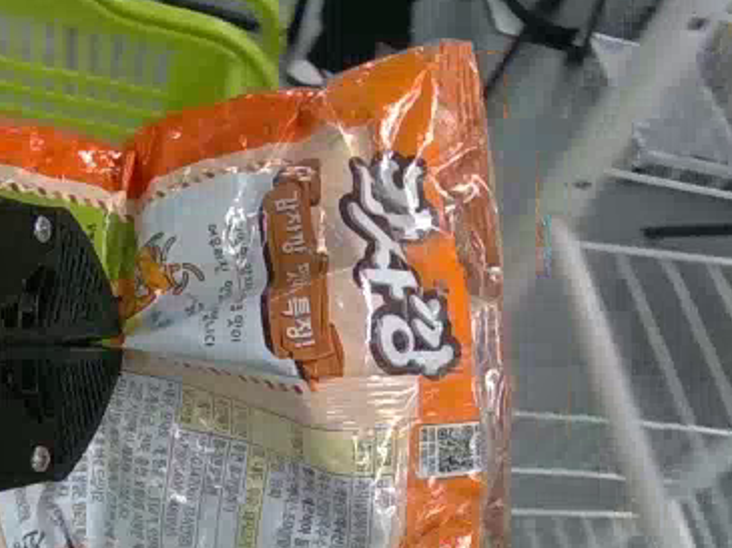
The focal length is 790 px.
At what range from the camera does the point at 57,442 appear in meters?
0.146

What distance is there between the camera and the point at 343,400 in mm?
164

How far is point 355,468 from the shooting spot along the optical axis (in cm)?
16.1

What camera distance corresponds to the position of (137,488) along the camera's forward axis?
169 mm

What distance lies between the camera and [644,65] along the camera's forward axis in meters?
0.273

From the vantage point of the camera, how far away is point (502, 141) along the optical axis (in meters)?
1.894

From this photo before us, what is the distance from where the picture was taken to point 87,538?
0.566 ft

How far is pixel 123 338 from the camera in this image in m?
0.172
